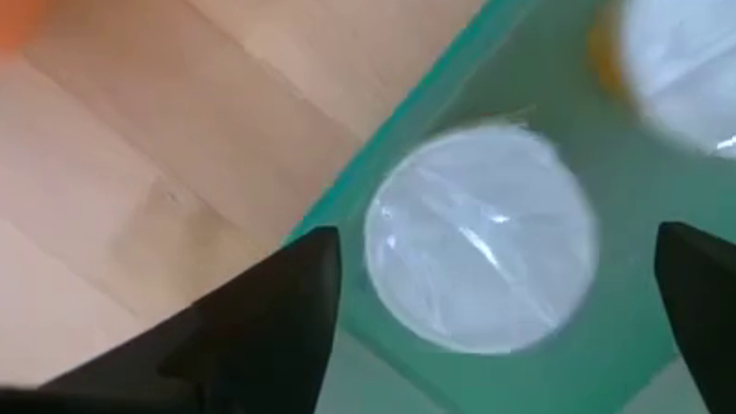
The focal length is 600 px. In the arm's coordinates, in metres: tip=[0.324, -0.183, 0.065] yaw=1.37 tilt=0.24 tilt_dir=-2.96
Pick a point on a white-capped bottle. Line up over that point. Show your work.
White-capped bottle: pixel (481, 235)
Spot straight below the gripper: (507, 234)
Gap right in the image ≈ -0.005 m
Gap up in the image ≈ -0.001 m
Image right, in the arm's axes = (cos(yaw), sin(yaw)) = (cos(1.37), sin(1.37)) = (0.199, 0.980)
Image up, in the arm's axes = (-sin(yaw), cos(yaw)) = (-0.980, 0.199)
Move = gap right × image right + gap up × image up = -0.005 × (0.199, 0.980) + (-0.001) × (-0.980, 0.199) = (0.000, -0.005) m
Target = tip + move = (0.324, -0.183) + (0.000, -0.005) = (0.324, -0.188) m
Distance to move = √(0.000² + (-0.005)²) = 0.005 m
Lined up to begin with (within 0.02 m)? 0.005 < 0.02, so yes
